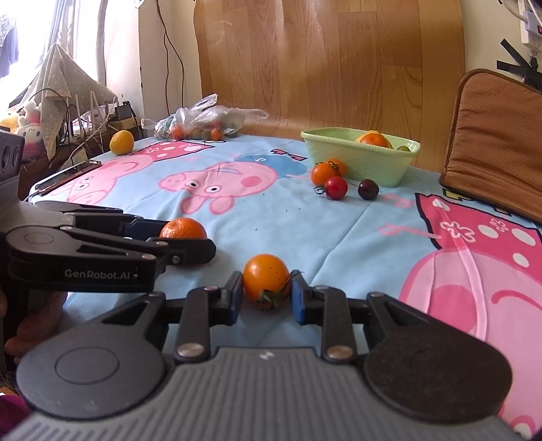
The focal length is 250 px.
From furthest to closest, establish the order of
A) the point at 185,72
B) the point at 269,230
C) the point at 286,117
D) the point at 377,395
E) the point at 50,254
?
the point at 185,72 → the point at 286,117 → the point at 269,230 → the point at 50,254 → the point at 377,395

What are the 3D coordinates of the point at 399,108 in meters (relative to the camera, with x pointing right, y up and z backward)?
(0.279, 0.226, -0.435)

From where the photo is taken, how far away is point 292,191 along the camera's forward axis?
294 millimetres

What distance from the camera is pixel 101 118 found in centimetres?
72.6

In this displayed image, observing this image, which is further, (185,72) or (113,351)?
(185,72)

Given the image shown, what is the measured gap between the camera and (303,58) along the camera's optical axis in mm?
505

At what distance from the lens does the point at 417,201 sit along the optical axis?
267mm

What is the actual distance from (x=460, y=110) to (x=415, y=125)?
10.8 cm

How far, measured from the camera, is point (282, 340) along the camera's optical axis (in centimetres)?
12.7

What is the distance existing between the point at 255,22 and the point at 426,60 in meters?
0.441

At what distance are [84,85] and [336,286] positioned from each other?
0.971 metres

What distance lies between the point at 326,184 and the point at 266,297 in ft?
0.574

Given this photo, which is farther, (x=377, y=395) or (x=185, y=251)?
(x=185, y=251)

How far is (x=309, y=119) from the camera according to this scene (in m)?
0.582

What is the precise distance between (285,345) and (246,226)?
4.98 inches

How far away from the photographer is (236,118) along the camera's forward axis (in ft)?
1.981

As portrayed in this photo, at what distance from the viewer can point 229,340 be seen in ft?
0.423

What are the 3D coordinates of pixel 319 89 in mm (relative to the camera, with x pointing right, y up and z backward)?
(128, 296, -522)

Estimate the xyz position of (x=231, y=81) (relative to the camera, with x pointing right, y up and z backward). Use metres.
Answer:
(-0.098, 0.406, -0.676)

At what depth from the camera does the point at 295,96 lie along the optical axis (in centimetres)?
57.3

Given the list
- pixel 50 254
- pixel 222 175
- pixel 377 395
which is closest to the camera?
pixel 377 395

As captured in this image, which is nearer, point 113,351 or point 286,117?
point 113,351

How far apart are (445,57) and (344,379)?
535 mm
